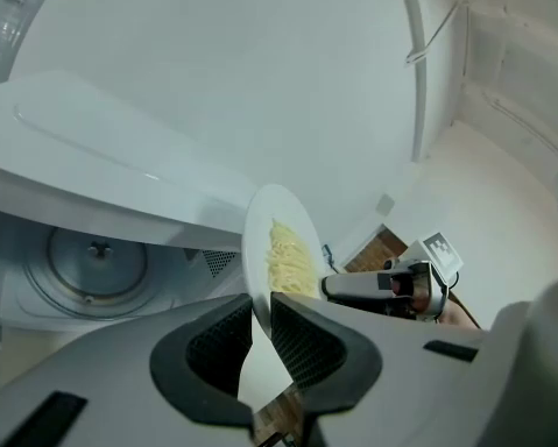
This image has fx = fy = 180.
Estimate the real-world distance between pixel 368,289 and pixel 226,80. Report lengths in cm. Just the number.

53.5

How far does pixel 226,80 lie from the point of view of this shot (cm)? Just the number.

36.2

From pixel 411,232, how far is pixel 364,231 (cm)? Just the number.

50.9

